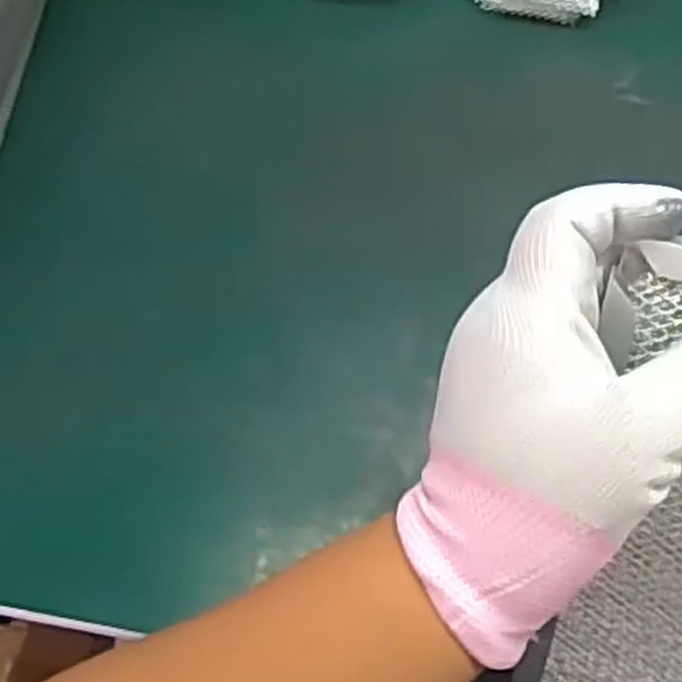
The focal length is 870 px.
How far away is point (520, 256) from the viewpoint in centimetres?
25.6

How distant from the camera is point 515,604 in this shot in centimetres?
25.6

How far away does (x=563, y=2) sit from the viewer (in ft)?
1.83

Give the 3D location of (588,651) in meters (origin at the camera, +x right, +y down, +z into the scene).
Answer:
(0.100, 0.123, 0.356)

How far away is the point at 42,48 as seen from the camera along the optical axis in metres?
0.60

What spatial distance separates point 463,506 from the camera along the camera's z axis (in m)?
0.26

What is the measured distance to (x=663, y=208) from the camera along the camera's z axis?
25.0 cm

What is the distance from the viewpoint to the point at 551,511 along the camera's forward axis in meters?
0.24

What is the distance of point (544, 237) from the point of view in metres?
0.25

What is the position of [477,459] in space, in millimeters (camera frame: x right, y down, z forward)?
(39, 34, 252)

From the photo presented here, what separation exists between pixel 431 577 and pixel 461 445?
0.128ft

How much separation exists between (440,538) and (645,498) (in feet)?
0.20

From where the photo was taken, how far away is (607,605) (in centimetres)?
34.0

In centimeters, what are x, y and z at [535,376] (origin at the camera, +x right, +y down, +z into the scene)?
(5.6, 1.0, 24.7)
